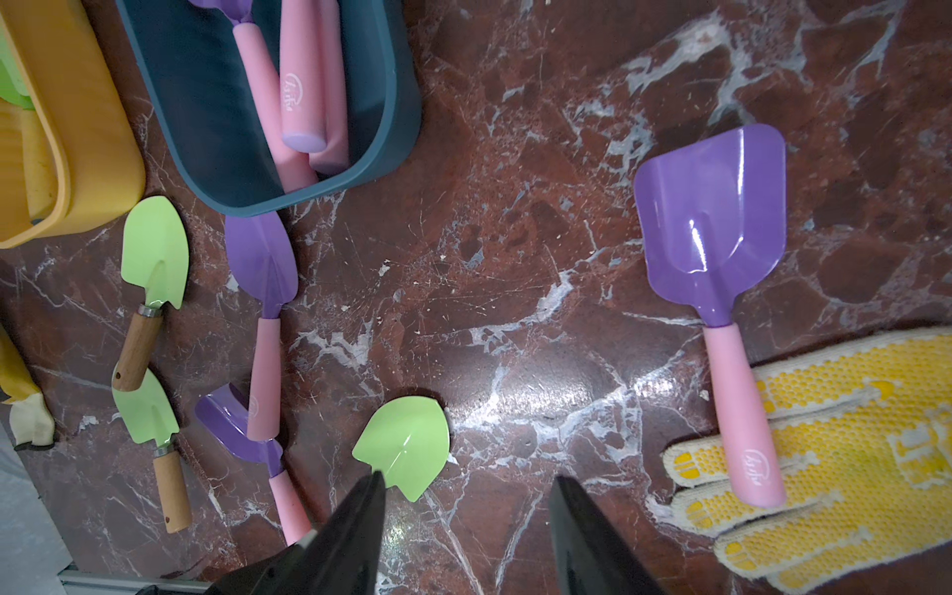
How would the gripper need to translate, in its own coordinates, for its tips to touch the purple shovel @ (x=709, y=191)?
Right by 0.133 m, up by 0.055 m, forward by 0.128 m.
